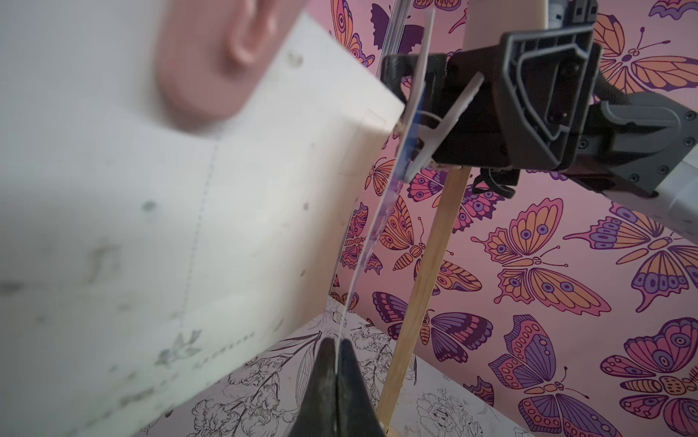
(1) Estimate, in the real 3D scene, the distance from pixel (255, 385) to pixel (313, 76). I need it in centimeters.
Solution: Estimated: 53.3 centimeters.
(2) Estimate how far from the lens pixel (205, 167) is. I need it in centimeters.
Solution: It's 6.4 centimeters away.
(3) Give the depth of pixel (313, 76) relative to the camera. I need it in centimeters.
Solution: Its depth is about 7.7 centimeters.
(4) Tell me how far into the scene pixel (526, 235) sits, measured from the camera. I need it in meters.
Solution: Somewhere near 0.572 meters.
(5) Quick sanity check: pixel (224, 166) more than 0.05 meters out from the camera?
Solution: Yep
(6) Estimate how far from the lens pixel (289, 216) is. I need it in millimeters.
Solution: Approximately 95 millimeters.
